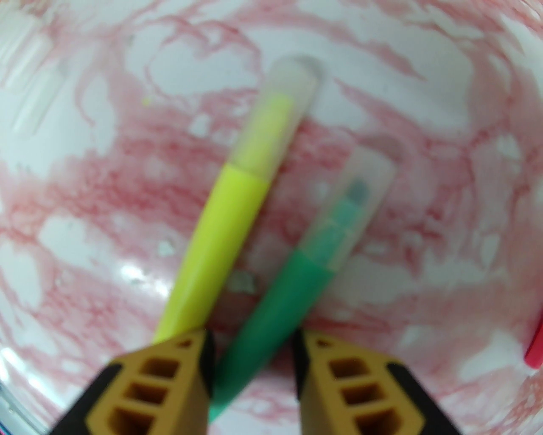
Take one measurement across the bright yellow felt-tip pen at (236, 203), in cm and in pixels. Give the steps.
Physical size ≈ 1.5 cm
Edge pixels: (211, 191), (257, 213)
Size in the image = √((257 - 211)² + (213 - 191)²) = 51 px
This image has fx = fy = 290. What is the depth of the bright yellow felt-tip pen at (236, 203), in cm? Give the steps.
Depth = focal length × physical size / size in the image = 290 × 1.5 / 51 = 8.5 cm
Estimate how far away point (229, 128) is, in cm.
9.1
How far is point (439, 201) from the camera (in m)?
0.082
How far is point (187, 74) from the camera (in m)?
0.092
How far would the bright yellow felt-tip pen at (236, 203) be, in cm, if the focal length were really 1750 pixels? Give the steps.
Depth = focal length × physical size / size in the image = 1750 × 1.5 / 51 = 51.5 cm
